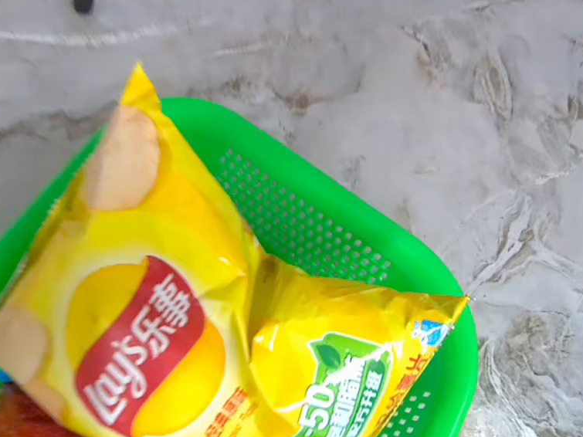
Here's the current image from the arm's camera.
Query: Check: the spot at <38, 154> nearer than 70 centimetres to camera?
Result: yes
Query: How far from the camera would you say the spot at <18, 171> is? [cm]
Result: The spot at <18, 171> sits about 39.4 centimetres away.
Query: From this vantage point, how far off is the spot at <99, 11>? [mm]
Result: Approximately 449 millimetres.
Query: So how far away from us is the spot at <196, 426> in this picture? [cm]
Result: Roughly 23.1 centimetres.
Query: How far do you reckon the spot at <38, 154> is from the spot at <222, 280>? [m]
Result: Roughly 0.255 metres.
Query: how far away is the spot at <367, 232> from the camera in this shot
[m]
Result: Close to 0.320 metres.
